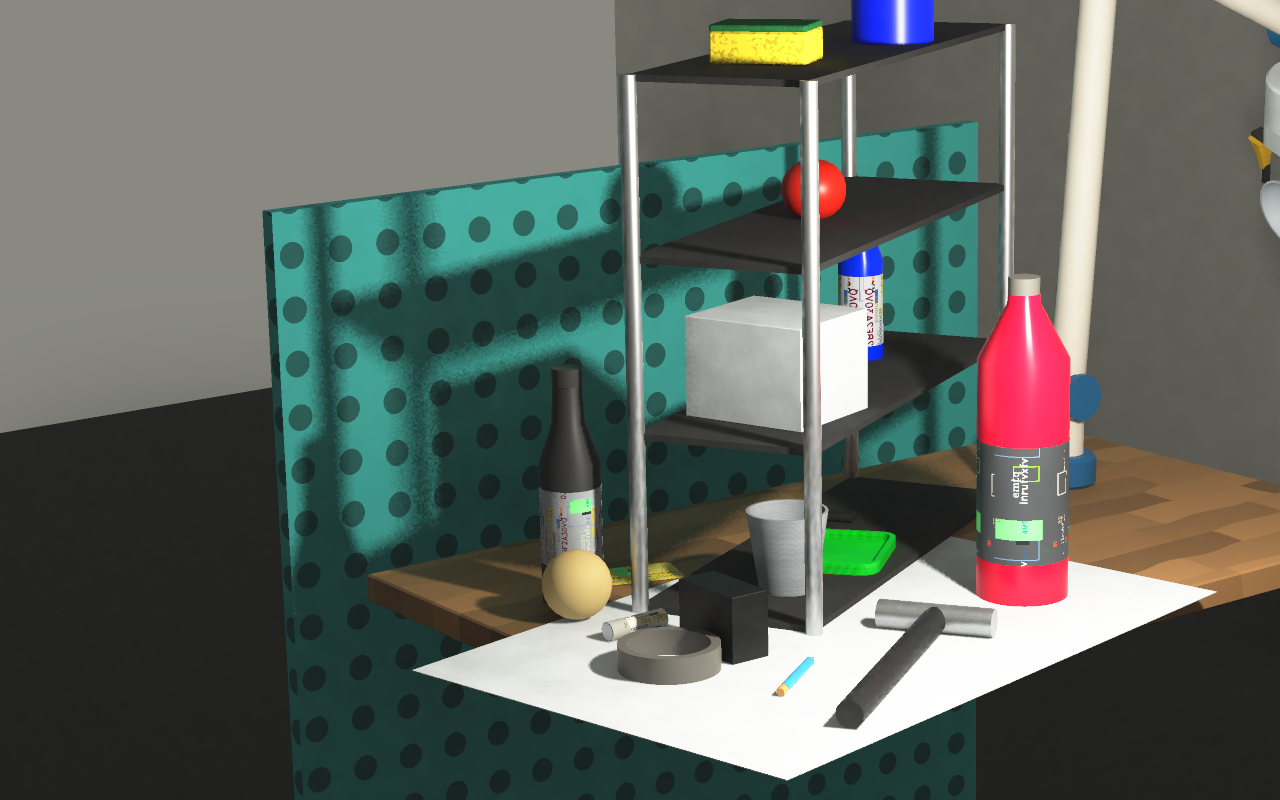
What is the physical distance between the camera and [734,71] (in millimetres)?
2574

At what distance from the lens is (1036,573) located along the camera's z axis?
2.667 metres

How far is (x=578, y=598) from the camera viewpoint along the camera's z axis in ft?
8.641

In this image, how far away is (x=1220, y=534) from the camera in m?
2.902

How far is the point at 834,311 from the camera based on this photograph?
105.96 inches

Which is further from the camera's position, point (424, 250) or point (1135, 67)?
point (1135, 67)

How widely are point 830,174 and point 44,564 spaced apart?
348.8 cm

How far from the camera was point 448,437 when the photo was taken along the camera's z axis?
3.037 metres

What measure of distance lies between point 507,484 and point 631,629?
522 millimetres

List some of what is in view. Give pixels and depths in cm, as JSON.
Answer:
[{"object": "sponge", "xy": [766, 42], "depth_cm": 260.5}, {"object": "ball", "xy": [576, 584], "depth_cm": 263.2}]

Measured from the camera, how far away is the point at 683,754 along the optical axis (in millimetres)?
3308

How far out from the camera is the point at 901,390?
2.796 m

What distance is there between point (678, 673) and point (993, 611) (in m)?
0.312

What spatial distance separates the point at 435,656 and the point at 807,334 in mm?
739

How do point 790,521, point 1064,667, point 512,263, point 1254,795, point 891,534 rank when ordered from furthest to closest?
point 1064,667 > point 1254,795 > point 512,263 > point 891,534 > point 790,521

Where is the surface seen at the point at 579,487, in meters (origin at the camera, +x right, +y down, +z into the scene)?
(-0.058, 0.083, 2.681)

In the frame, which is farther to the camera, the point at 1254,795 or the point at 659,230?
the point at 1254,795

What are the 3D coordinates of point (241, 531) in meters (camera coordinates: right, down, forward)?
(-0.865, 0.285, 6.099)
